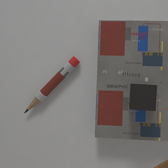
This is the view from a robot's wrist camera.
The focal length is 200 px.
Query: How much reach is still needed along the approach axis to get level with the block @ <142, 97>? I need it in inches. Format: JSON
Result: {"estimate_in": 7.1}
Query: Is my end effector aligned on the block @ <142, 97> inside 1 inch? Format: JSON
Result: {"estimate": false}
